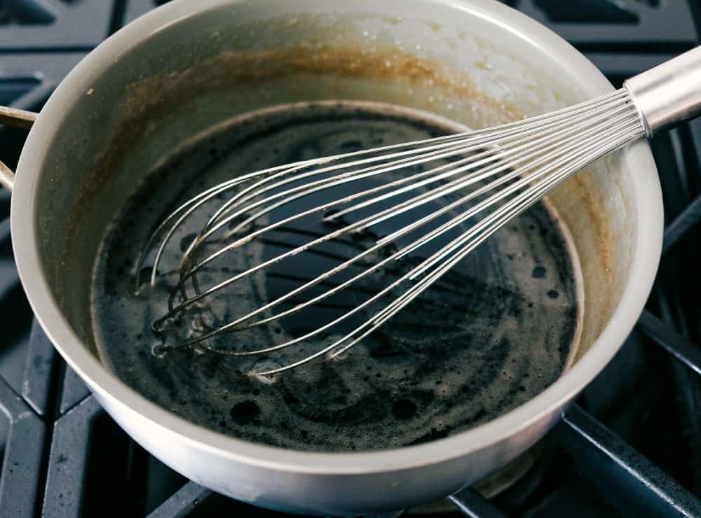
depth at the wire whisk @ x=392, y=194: 13.3 inches.
